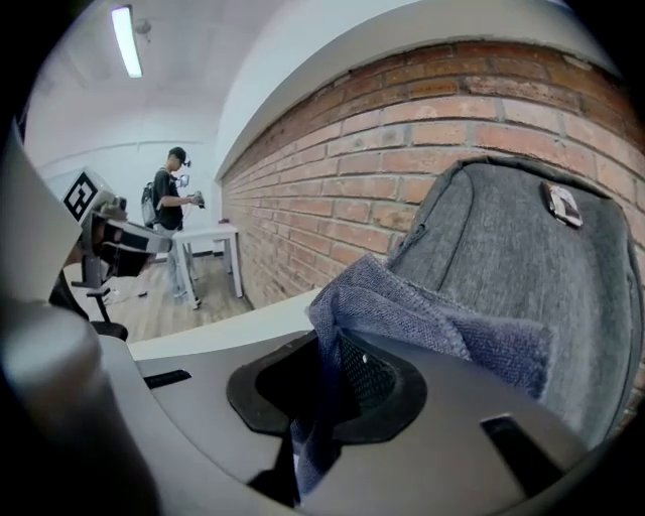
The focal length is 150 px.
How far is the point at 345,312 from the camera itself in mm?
102

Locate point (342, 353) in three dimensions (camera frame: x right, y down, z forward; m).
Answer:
(0.009, 0.066, 0.094)

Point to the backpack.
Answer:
(523,252)

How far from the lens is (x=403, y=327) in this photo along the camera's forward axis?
0.087 meters

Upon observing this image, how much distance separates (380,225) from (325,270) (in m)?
0.229

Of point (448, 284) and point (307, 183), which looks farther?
point (307, 183)

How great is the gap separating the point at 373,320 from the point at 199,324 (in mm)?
1684

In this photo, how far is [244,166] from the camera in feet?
3.499

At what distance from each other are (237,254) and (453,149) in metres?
1.723

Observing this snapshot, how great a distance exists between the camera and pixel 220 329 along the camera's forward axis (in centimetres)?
27.5

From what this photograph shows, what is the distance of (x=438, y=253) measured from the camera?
0.337 ft

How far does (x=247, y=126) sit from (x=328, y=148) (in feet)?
1.820

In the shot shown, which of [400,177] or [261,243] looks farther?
[261,243]

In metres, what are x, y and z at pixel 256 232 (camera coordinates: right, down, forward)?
(-0.470, -0.160, 0.933)

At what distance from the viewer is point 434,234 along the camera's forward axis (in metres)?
0.116

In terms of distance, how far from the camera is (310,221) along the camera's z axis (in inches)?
19.61

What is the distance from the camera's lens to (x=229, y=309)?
1.355m

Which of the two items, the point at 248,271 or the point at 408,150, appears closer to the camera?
the point at 408,150
